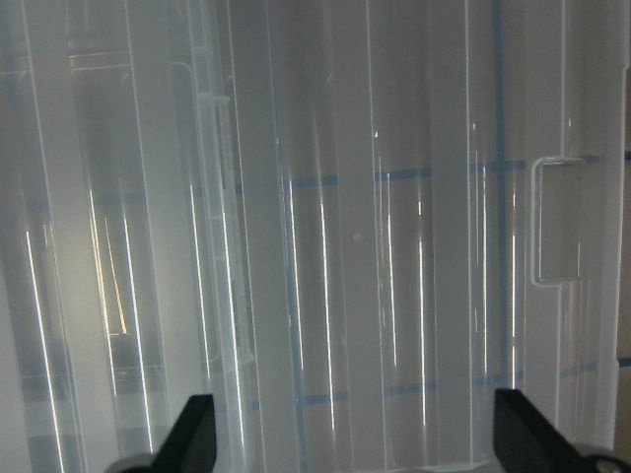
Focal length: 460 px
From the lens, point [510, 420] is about 13.3 cm away.
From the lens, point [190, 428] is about 12.5 cm away.
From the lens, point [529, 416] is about 13.0 cm away.
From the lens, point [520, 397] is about 13.4 cm away.
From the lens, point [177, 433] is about 11.9 cm away.
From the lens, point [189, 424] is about 12.6 cm away.
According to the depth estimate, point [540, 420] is 12.1 cm from the camera.
